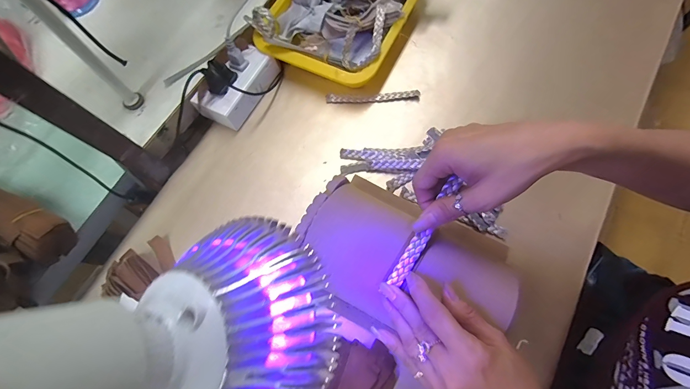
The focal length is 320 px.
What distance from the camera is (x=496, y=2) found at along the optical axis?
525mm

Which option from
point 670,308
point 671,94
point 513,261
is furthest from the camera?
point 671,94

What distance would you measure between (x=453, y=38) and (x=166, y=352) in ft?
1.764

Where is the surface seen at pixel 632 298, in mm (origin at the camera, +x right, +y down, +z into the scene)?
(349, 125, 392)

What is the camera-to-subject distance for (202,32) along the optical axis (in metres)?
0.506

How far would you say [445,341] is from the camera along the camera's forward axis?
0.762 feet

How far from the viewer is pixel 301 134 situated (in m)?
0.480

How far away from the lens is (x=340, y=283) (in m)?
0.297

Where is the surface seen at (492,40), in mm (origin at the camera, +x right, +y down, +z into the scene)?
(230, -241, 505)

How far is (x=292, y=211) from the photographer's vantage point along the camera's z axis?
43.2cm

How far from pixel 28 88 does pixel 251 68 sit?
0.248 meters

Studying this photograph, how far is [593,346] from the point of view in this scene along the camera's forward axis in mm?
358

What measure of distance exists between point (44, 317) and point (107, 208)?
0.447 meters

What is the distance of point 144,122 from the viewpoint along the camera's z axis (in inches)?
17.80

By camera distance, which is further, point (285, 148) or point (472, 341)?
point (285, 148)

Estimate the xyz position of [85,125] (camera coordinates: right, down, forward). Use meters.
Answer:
(-0.265, -0.070, 0.331)

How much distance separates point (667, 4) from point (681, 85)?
102.9 cm

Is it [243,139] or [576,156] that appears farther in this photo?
[243,139]

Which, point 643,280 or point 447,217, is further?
point 643,280

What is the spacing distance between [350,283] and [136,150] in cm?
30.7

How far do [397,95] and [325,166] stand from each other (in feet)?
0.484

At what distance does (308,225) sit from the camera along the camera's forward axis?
0.307 m

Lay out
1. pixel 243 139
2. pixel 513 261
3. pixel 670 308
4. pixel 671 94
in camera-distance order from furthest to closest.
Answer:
pixel 671 94, pixel 243 139, pixel 513 261, pixel 670 308
